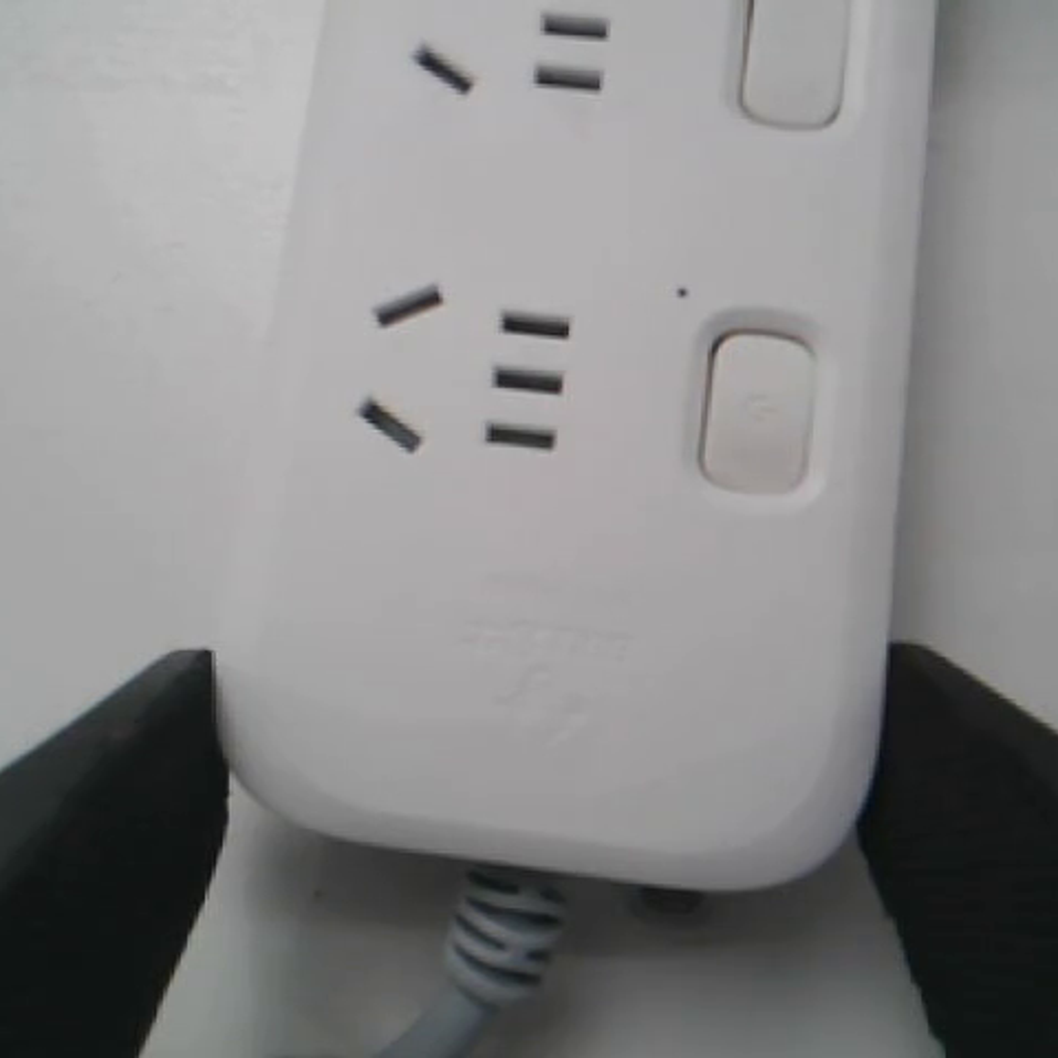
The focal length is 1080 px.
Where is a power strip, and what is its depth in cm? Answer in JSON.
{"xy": [565, 574], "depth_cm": 10.5}
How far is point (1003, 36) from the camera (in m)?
0.156
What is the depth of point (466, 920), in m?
0.116
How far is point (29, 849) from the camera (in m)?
0.076
